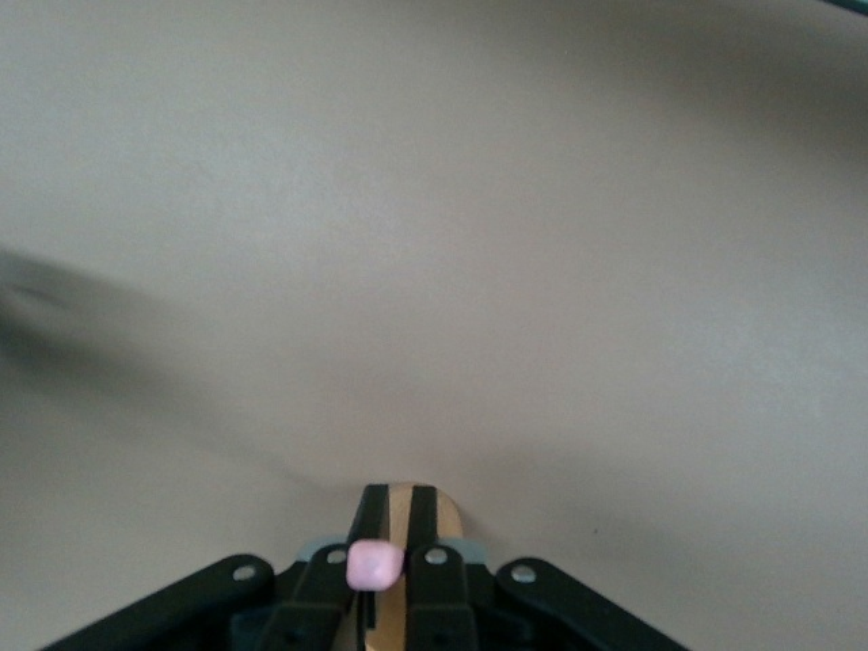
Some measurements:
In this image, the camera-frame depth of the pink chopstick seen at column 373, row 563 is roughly 11 centimetres.
